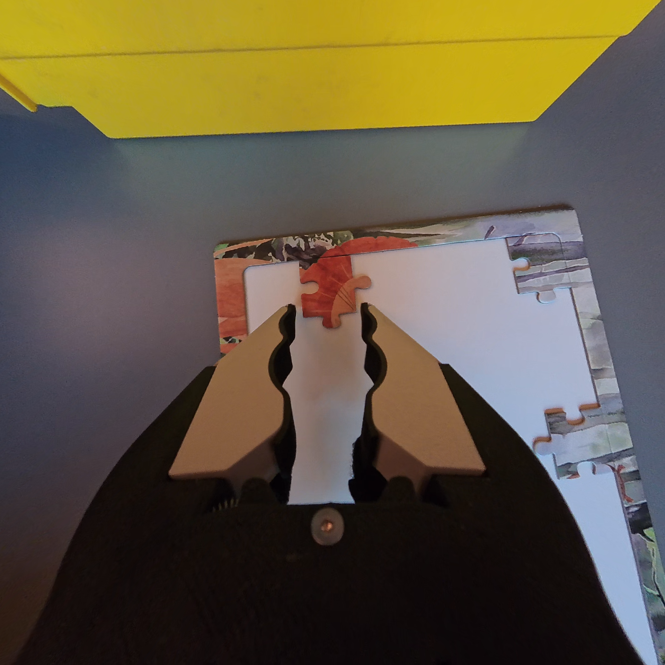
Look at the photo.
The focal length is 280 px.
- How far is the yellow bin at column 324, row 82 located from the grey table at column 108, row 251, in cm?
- Around 15.0 cm
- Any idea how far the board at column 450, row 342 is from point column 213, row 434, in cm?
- Around 13.2 cm
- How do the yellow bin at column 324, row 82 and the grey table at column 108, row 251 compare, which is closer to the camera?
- The yellow bin
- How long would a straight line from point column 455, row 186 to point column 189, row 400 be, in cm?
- Around 18.3 cm
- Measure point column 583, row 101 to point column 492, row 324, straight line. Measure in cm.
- Around 15.9 cm
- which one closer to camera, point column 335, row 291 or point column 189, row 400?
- Point column 189, row 400
